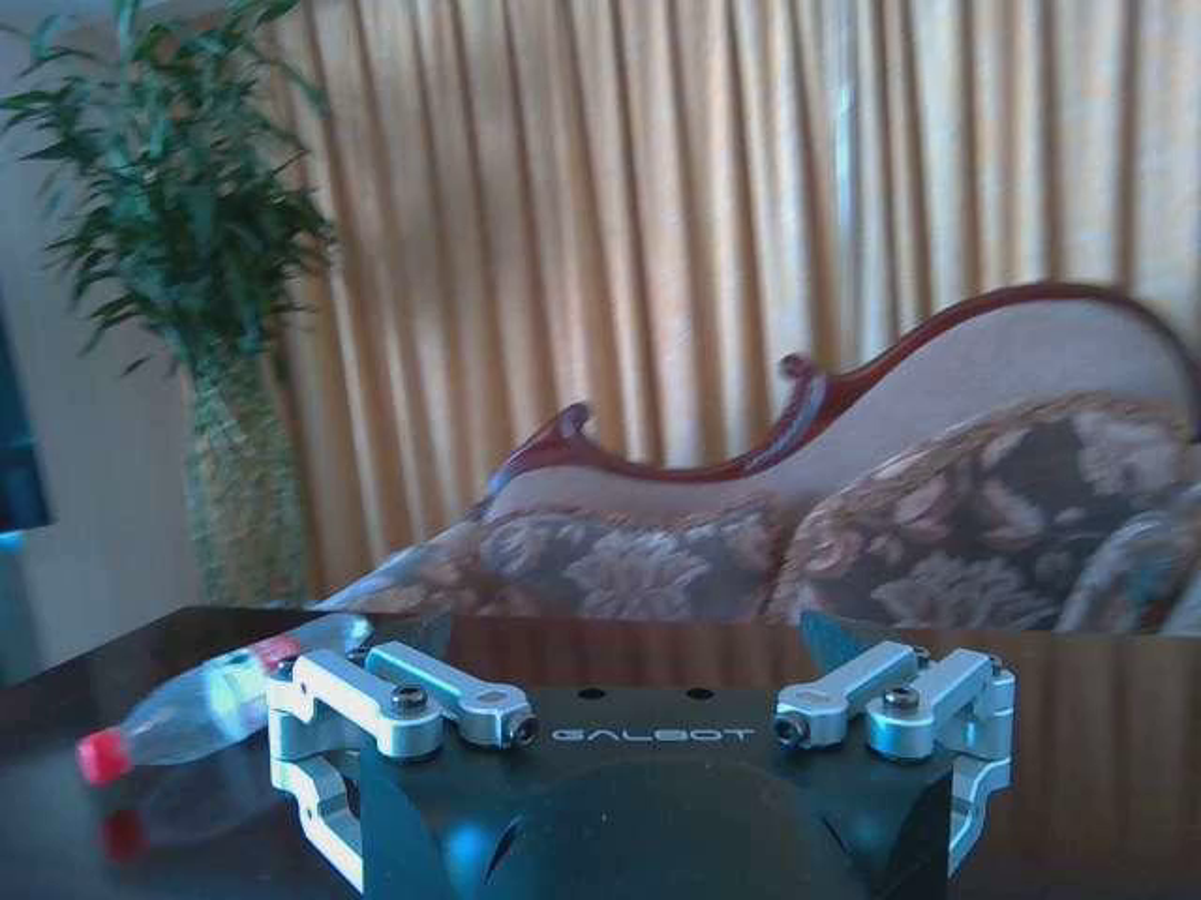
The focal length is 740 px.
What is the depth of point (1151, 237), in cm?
196.0
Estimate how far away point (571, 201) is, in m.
2.394
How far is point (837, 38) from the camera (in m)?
2.067
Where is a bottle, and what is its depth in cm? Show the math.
Position in the image: (211, 707)
Opposite edges: (208, 663), (244, 737)
Size in pixels = √((244 - 208)² + (737 - 663)²) = 82 px
Actual size ≈ 6.1 cm
Depth = focal length · actual size / size in pixels = 740 · 6.1 / 82 = 55.0 cm
